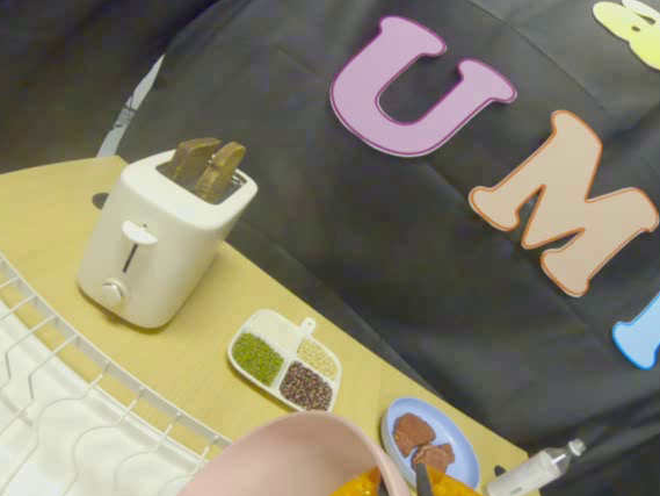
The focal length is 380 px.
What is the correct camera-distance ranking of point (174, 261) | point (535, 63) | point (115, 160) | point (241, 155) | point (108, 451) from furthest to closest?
1. point (115, 160)
2. point (535, 63)
3. point (241, 155)
4. point (174, 261)
5. point (108, 451)

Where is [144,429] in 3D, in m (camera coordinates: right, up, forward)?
(-0.173, -0.165, 0.268)

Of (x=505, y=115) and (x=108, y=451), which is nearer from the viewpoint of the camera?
(x=108, y=451)

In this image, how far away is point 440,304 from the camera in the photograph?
0.709m

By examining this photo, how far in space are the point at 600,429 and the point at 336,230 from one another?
2.661ft

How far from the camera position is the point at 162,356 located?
388mm

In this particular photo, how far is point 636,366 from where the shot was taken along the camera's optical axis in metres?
0.605

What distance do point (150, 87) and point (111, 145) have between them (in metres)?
0.172

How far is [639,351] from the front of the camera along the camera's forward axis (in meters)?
0.604

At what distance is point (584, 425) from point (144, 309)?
917mm

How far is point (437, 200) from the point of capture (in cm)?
67.3

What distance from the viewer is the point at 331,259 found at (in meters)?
0.744

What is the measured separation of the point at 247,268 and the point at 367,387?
29.7cm

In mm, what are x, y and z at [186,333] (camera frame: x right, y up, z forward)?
(-184, -112, 441)

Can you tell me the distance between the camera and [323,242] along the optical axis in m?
0.740

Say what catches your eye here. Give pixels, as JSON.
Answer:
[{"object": "white dish rack", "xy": [5, 411]}]

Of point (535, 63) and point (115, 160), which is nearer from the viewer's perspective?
point (535, 63)

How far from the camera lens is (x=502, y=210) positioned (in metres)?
0.649
